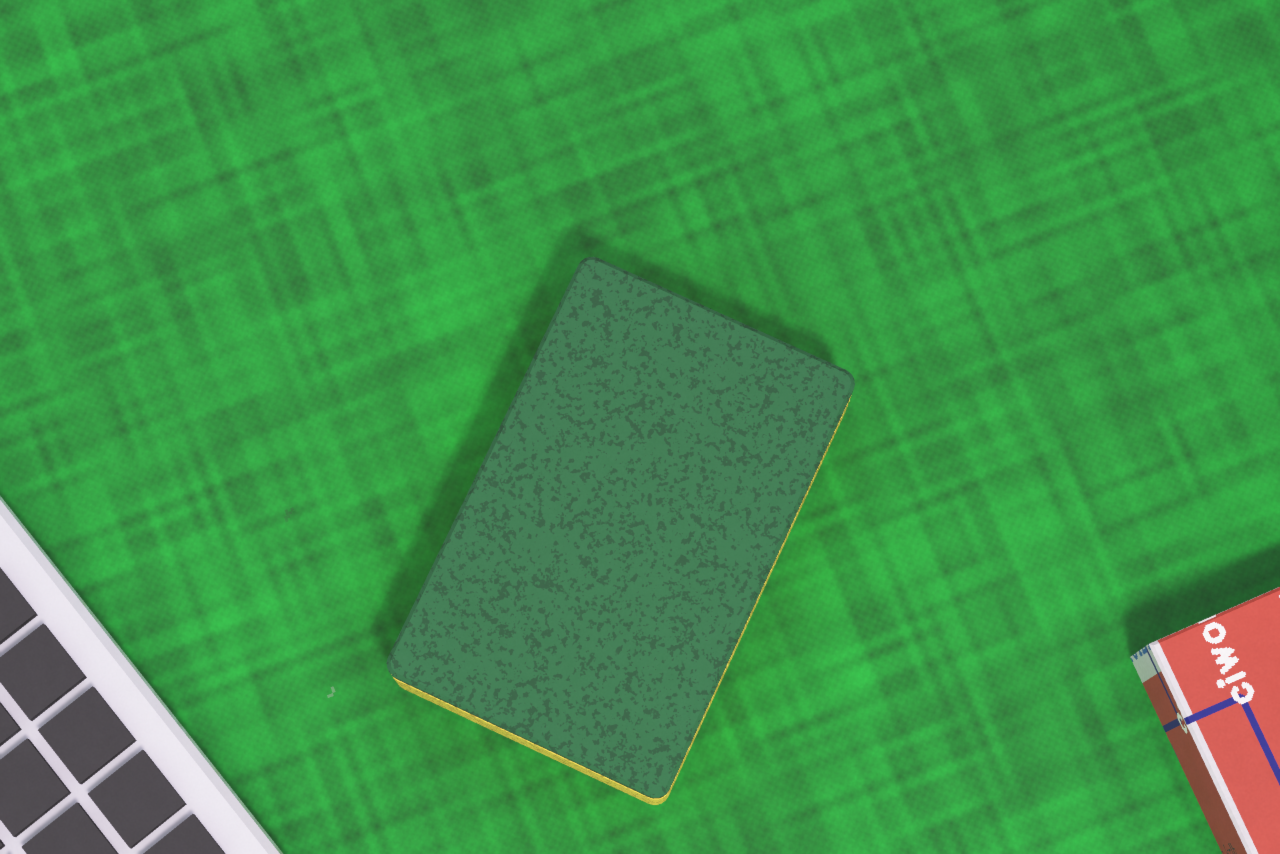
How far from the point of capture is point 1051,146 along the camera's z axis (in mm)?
700

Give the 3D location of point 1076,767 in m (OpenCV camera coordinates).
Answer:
(0.103, 0.081, 0.669)

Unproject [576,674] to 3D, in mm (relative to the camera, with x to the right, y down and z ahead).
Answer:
(-15, 57, 646)

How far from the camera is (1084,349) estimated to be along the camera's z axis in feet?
2.263

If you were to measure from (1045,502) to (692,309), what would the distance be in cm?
9.9

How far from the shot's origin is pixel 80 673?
0.656m

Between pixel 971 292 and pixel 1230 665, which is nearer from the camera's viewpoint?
pixel 1230 665

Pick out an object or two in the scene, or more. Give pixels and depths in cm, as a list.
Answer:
- sponge (621,530): 65.3 cm

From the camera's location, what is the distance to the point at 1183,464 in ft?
2.245

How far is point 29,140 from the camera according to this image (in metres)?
0.700

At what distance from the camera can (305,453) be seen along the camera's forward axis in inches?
26.94

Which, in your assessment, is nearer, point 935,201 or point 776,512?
point 776,512

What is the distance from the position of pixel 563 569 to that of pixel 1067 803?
0.132 metres

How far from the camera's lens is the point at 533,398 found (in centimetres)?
65.9

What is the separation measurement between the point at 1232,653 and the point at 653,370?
5.84 inches

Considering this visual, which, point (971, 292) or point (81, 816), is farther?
point (971, 292)

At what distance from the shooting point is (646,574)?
2.136 feet

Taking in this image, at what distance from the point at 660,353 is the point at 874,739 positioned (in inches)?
4.13
